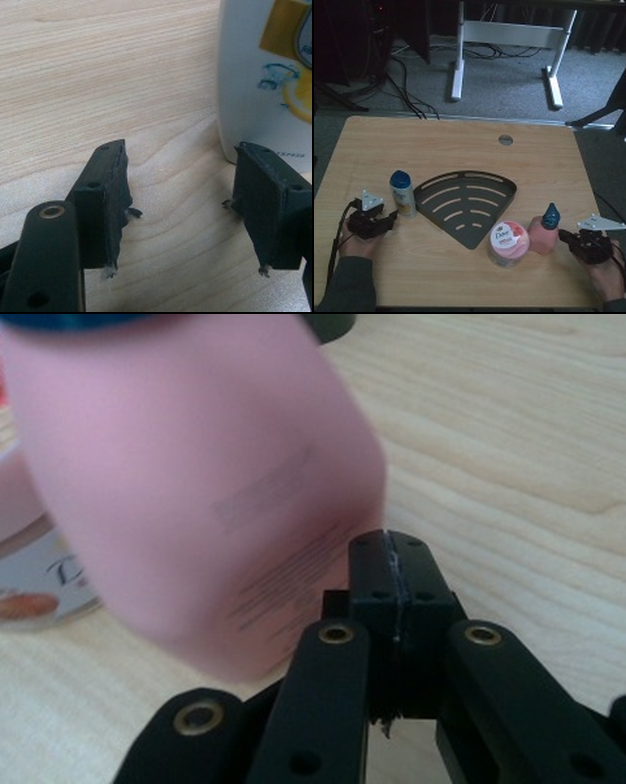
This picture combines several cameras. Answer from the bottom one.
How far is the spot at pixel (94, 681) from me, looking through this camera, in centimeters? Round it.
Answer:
15 cm or so.
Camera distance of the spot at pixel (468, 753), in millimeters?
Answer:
Maybe 68 mm.
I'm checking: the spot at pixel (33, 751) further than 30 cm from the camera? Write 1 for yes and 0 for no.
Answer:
0
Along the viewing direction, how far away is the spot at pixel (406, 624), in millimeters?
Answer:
I'd estimate 79 mm.
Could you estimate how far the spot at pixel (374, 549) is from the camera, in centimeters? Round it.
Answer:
About 10 cm from the camera.
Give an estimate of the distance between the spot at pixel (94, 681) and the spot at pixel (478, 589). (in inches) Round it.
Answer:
roughly 5 in
